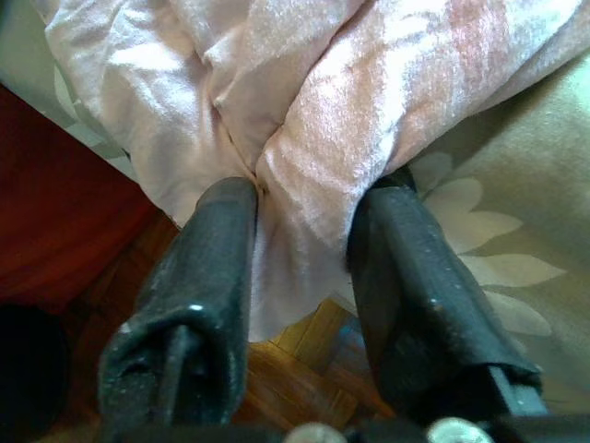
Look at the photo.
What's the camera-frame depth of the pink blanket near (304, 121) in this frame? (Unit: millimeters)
Somewhere near 76 millimeters.
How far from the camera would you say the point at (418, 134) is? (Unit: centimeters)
Somewhere near 7.2 centimeters.
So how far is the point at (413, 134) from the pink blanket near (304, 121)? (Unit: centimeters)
2.2 centimeters
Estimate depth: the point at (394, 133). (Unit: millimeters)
It's 71 millimeters away.
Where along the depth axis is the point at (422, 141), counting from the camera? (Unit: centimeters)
Approximately 7.2 centimeters.
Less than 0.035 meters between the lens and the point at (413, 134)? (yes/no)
no
